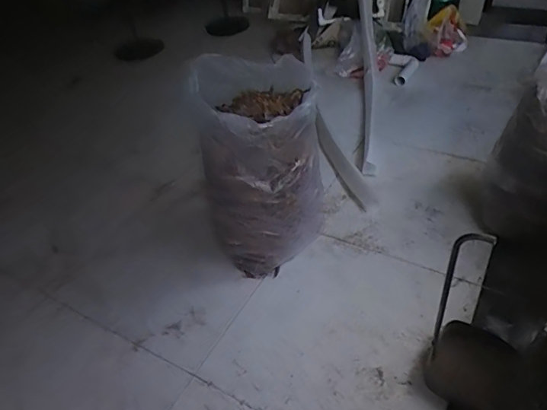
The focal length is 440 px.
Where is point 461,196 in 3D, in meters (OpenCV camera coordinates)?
(0.848, -0.038, 1.956)

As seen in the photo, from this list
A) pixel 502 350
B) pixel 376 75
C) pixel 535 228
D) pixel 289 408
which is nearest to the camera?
pixel 502 350

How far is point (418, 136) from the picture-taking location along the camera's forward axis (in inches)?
92.58

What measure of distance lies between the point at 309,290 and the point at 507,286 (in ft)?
2.348

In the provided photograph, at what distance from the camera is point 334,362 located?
4.919ft

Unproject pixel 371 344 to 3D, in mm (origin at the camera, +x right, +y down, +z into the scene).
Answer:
(338, 481, 1516)

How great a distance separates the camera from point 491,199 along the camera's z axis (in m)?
1.908

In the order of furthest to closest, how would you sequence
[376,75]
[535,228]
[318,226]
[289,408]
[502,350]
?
[376,75] > [318,226] > [535,228] > [289,408] > [502,350]

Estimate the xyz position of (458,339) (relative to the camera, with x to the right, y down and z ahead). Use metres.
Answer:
(0.581, 0.424, 1.370)

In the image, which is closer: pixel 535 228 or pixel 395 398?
pixel 395 398

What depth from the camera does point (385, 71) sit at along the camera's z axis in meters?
2.759

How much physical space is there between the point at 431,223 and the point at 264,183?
0.800 meters

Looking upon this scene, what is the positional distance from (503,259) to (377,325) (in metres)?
0.536

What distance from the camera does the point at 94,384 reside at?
1.571 meters

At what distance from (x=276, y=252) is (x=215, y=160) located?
42.7 centimetres

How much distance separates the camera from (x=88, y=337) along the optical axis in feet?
5.769

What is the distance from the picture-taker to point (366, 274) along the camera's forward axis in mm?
1735

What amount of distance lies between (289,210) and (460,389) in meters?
0.782

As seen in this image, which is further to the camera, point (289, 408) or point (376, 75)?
point (376, 75)

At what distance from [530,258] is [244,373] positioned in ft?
3.535

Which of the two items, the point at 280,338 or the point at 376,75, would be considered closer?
the point at 280,338

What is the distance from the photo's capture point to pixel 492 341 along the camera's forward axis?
1.292 m

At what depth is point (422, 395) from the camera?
52.85 inches
